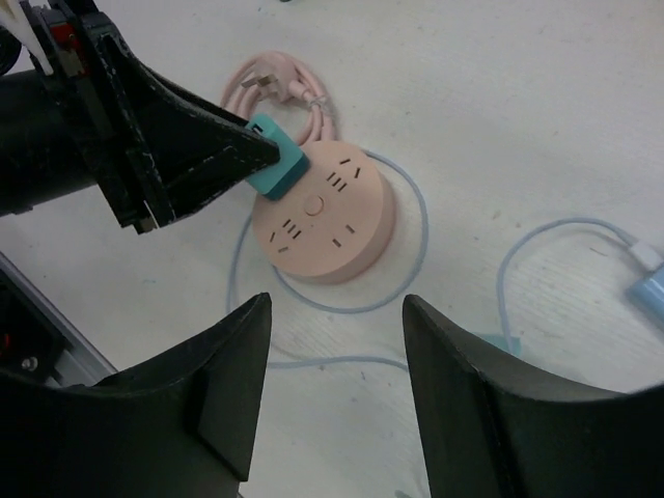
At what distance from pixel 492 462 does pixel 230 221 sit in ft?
1.020

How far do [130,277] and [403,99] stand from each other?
0.287m

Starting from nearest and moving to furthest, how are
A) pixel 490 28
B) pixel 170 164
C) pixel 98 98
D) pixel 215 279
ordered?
1. pixel 98 98
2. pixel 170 164
3. pixel 490 28
4. pixel 215 279

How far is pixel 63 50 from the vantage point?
0.515ft

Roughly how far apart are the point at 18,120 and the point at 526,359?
0.288m

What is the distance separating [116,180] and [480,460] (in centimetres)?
19.0

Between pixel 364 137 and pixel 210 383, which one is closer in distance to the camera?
pixel 210 383

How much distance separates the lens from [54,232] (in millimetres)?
425

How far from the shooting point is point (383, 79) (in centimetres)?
31.6

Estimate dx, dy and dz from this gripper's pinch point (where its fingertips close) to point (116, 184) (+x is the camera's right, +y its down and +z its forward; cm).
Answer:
(-10.4, -5.2, 4.1)

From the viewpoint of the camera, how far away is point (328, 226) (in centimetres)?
27.8

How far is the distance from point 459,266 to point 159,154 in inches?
7.60

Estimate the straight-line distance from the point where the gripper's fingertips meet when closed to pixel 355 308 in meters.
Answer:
0.144

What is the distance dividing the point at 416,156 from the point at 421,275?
0.087 metres

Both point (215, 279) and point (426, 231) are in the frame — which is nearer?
point (426, 231)

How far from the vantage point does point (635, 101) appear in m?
0.251

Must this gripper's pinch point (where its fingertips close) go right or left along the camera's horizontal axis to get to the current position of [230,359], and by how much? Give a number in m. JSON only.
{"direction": "left", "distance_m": 0.025}

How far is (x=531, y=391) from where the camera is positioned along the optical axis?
6.3cm

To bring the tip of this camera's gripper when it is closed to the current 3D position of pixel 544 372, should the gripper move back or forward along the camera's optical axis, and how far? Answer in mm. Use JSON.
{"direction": "back", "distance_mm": 70}

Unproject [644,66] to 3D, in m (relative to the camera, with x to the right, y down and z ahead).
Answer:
(0.191, -0.118, 0.252)

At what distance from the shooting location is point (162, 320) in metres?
0.354

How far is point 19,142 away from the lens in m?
0.169

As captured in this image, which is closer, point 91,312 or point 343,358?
point 343,358

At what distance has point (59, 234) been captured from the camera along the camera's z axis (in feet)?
1.380

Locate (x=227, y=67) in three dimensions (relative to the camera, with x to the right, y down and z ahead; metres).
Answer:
(-0.105, -0.174, 0.376)

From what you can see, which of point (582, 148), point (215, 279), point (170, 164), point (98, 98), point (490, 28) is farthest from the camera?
point (215, 279)

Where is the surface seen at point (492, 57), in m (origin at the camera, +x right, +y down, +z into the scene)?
(0.108, -0.141, 0.288)
